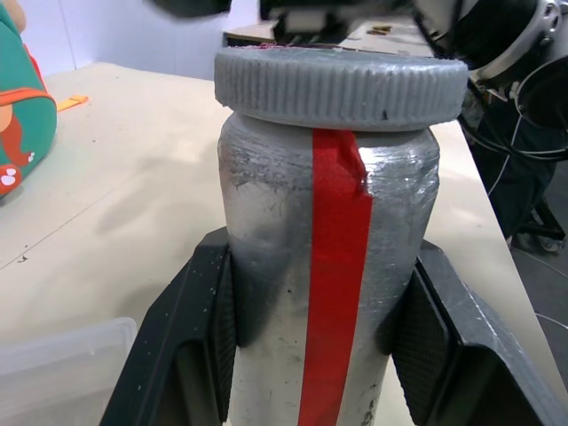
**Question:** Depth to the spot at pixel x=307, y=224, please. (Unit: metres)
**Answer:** 0.060 metres

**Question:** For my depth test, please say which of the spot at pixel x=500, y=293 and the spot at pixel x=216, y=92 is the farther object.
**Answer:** The spot at pixel x=500, y=293

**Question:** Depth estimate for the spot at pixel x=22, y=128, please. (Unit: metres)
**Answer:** 0.318 metres

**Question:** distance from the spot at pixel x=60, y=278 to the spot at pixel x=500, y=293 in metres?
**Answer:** 0.345 metres

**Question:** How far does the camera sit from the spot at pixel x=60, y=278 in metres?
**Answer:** 0.264 metres

